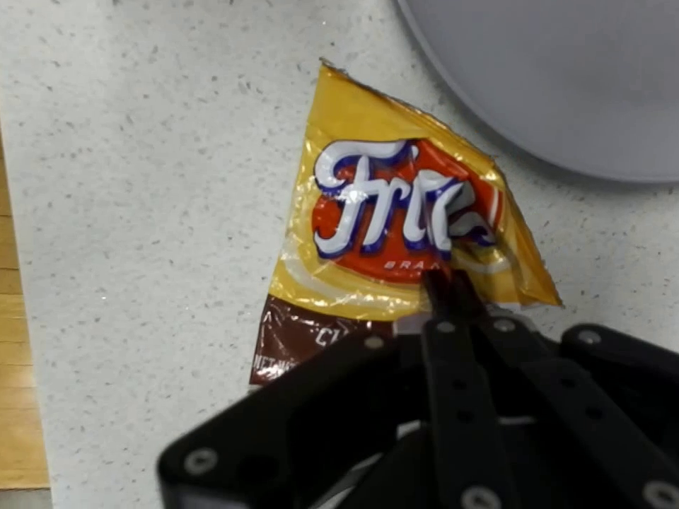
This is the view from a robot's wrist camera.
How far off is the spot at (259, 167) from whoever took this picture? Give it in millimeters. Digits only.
224
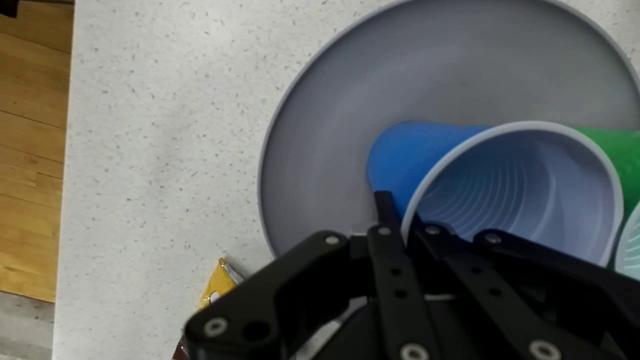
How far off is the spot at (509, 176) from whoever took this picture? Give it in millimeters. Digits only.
192
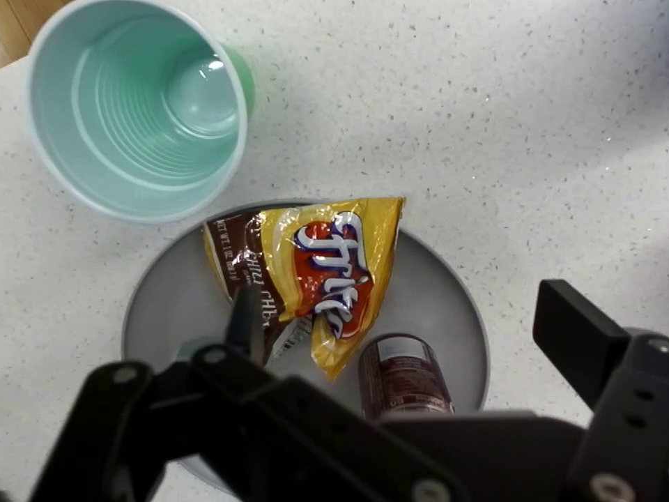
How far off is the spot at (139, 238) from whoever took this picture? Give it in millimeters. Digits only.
349
